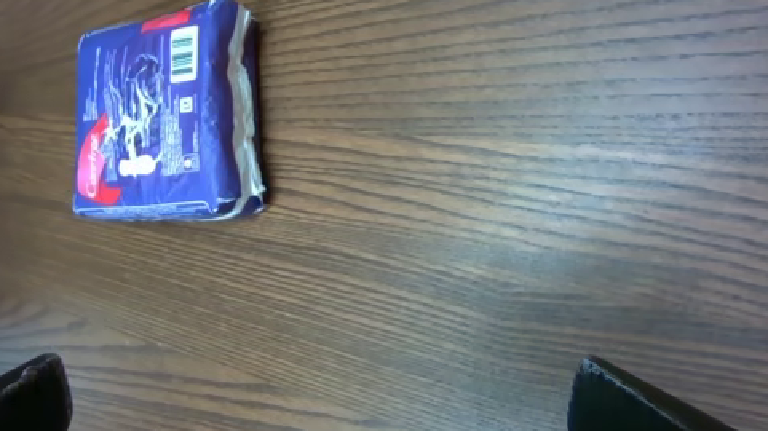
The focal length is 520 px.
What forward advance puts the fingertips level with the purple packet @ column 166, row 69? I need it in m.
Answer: 0.237 m or so.
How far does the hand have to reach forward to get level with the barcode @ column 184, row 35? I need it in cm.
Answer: The barcode @ column 184, row 35 is 24.3 cm ahead.
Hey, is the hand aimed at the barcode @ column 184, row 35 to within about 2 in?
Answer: No
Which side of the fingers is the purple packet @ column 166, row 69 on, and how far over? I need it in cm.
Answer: Something like 9.0 cm left.
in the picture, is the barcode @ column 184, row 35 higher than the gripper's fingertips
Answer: Yes.
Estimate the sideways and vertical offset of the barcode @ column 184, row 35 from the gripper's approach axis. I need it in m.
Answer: Go 0.079 m left and 0.030 m up.
